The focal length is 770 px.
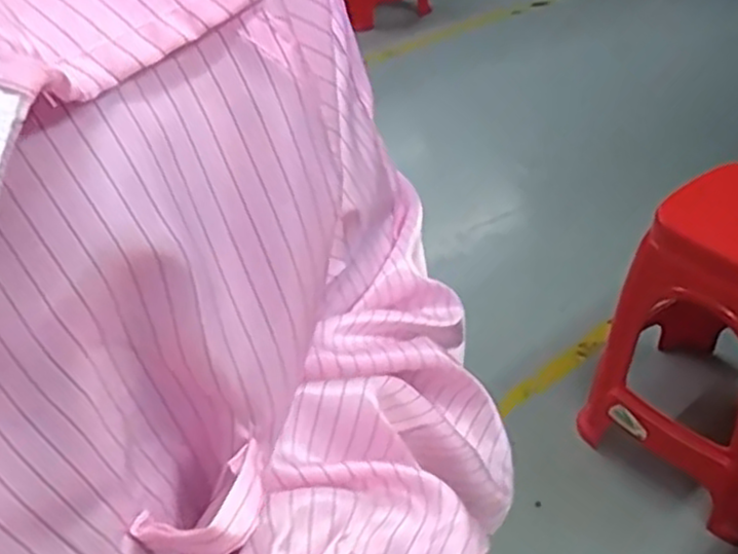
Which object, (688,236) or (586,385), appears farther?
(586,385)

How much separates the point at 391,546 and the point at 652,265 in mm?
983

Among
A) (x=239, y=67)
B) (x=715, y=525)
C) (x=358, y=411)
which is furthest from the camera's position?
(x=715, y=525)

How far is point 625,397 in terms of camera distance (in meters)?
1.186

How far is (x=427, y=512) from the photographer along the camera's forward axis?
0.205 meters

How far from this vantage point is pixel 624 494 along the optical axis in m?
1.261

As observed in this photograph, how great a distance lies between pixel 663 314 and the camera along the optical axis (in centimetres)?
140.5

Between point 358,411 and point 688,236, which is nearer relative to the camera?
point 358,411

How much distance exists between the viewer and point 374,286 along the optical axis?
0.900 ft

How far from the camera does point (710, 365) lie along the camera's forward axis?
4.725ft

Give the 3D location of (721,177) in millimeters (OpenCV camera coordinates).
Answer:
(534, -151, 1125)

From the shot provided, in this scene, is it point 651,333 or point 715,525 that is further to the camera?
point 651,333

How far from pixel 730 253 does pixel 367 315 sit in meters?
0.864

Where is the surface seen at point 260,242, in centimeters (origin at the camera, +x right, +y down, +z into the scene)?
(-2.4, -0.8, 17.4)

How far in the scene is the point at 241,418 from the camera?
18.5 cm

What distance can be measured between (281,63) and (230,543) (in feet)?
0.346

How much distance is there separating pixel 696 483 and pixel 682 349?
0.363m

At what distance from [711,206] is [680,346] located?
0.492 m

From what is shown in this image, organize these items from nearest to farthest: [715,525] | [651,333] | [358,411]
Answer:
[358,411] < [715,525] < [651,333]

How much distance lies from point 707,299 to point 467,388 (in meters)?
0.870

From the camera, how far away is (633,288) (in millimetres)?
1156

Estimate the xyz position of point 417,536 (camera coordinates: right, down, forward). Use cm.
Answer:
(1.3, 6.7, 20.2)

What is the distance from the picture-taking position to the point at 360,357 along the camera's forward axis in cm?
24.6
